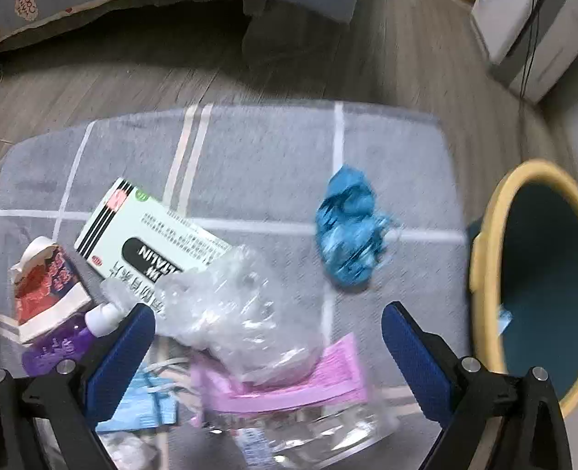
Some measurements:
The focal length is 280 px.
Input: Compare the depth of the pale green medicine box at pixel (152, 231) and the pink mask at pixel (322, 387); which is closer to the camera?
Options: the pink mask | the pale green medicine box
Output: the pink mask
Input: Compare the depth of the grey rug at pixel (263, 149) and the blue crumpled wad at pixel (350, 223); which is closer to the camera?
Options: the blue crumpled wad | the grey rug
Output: the blue crumpled wad
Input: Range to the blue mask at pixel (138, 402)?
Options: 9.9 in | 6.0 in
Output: 6.0 in
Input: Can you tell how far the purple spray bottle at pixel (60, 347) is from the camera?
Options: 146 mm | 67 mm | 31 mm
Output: 146 mm
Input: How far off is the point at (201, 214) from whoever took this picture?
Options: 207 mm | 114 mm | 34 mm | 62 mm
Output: 207 mm
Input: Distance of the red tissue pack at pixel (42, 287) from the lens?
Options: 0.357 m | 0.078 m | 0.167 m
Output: 0.167 m
